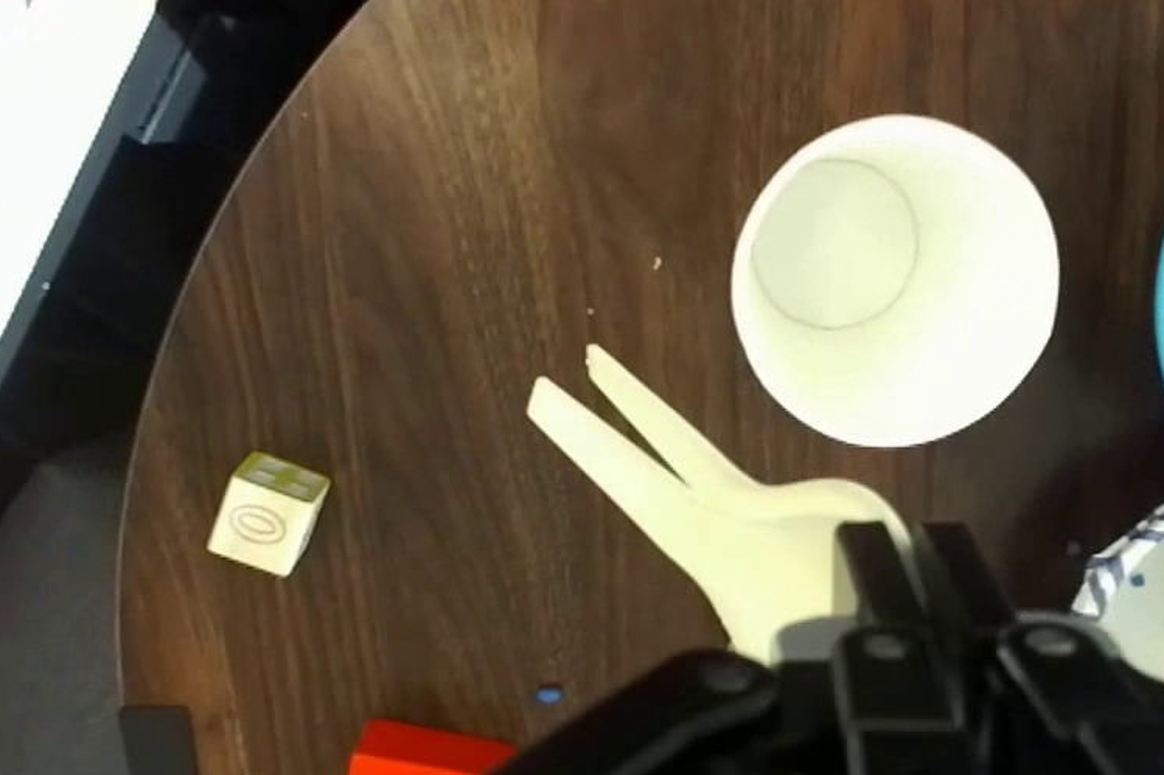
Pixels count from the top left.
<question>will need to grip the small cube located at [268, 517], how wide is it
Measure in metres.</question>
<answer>I'd estimate 0.033 metres.</answer>
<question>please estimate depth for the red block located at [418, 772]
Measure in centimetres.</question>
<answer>About 44.3 centimetres from the camera.</answer>
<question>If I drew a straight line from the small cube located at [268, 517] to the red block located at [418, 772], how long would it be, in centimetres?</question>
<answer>roughly 11.7 centimetres</answer>
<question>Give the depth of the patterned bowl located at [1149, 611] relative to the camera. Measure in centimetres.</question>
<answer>The patterned bowl located at [1149, 611] sits about 45.8 centimetres away.</answer>
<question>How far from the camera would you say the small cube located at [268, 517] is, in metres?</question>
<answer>0.405 metres, roughly.</answer>
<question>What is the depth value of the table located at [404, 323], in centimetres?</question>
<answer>It's 41.7 centimetres away.</answer>
